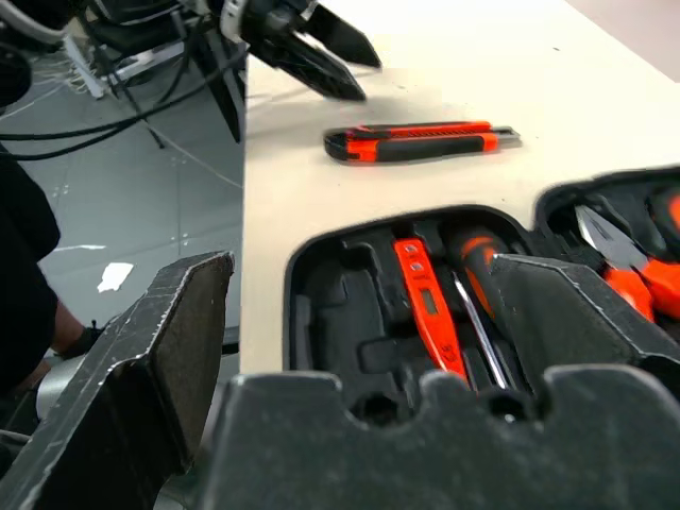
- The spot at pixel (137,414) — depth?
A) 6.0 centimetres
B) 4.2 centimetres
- A) 6.0 centimetres
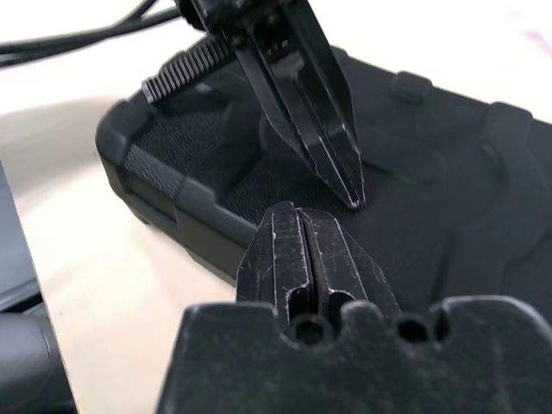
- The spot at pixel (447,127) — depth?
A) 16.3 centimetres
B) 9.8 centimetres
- A) 16.3 centimetres
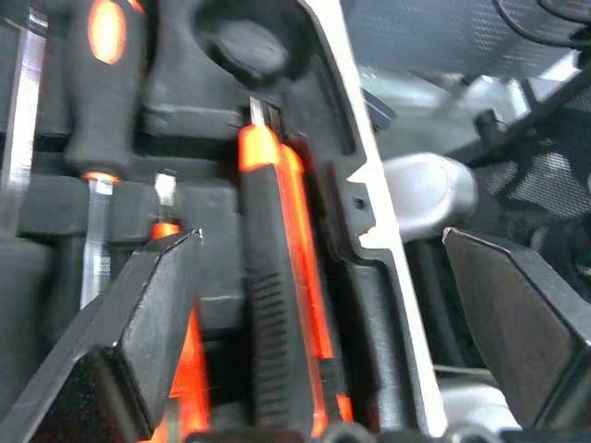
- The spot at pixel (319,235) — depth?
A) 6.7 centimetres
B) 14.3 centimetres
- B) 14.3 centimetres
